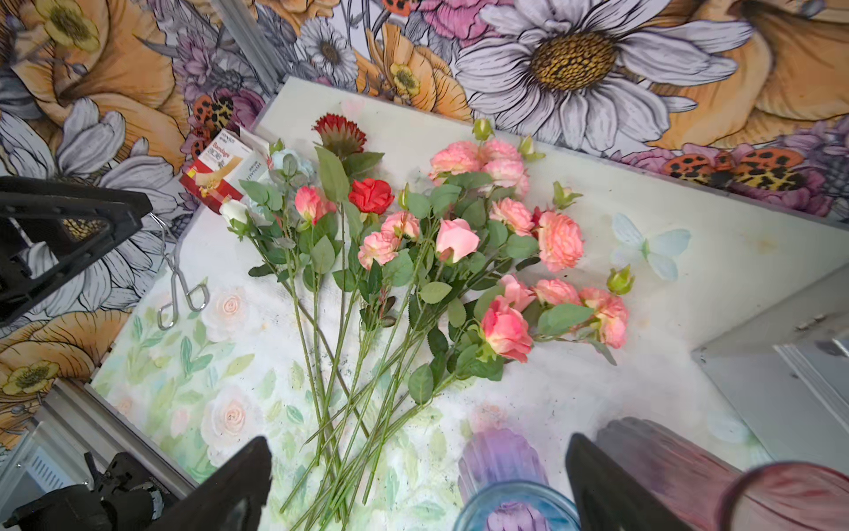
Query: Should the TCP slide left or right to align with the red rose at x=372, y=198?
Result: Left.
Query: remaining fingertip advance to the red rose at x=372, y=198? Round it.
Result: Approximately 0.43 metres.
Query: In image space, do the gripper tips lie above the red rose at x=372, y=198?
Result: No.
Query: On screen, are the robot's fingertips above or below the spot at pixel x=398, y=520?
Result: Above.
